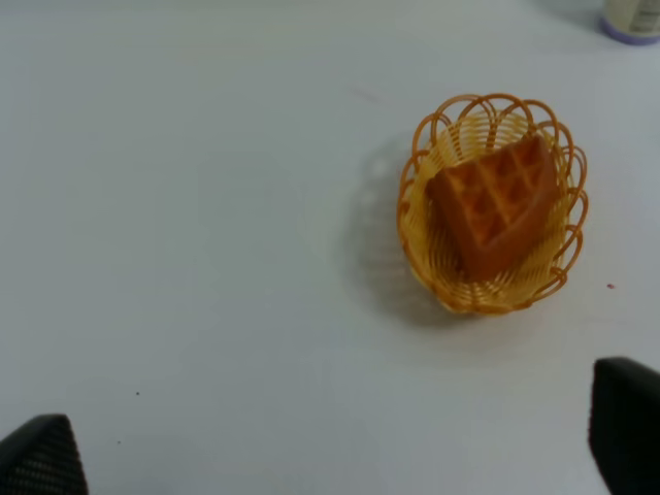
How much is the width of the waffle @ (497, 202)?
approx. 7.4cm
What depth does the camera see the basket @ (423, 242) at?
approx. 40.4cm
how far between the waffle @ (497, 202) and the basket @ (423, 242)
approx. 5.2cm
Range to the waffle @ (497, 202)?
approx. 39.2cm
